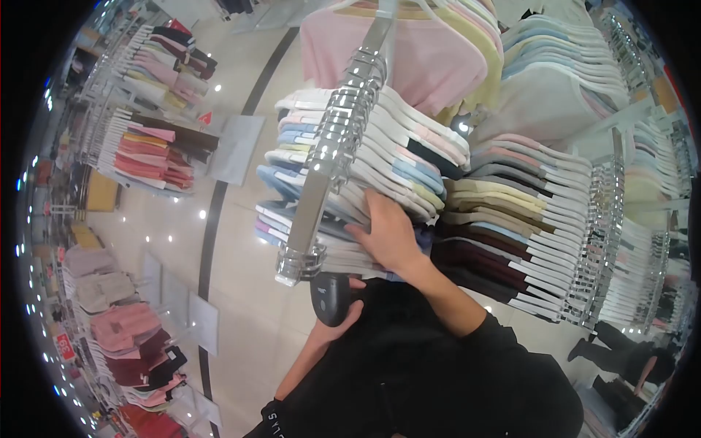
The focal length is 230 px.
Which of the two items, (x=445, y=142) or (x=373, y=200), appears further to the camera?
(x=445, y=142)

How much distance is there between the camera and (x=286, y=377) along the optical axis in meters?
0.375

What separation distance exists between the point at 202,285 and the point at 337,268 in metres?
1.987

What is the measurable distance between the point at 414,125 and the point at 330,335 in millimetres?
415

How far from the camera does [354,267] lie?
385 mm

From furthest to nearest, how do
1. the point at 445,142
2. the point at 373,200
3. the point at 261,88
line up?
the point at 261,88 → the point at 445,142 → the point at 373,200

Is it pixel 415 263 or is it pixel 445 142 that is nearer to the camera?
pixel 415 263

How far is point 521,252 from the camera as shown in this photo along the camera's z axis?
0.362m

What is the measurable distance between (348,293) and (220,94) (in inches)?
88.55

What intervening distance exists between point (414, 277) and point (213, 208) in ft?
6.400

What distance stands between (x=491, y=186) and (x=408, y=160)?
0.195 meters

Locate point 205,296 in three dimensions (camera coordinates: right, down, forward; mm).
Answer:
(-1427, 618, 1642)

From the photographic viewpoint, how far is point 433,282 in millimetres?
352

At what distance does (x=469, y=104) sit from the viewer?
17.64 inches

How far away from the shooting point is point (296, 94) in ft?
1.392

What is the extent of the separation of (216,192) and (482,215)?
196.7cm

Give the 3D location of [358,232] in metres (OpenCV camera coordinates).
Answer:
(-0.004, 0.005, 0.382)

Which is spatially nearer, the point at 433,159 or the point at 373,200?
the point at 373,200

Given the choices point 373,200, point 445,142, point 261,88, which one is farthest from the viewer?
point 261,88

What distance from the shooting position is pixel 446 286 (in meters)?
0.352

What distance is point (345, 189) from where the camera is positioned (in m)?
0.335

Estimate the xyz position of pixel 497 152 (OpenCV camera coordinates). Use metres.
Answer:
(0.302, -0.170, 0.410)

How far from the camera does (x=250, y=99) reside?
4.994 ft
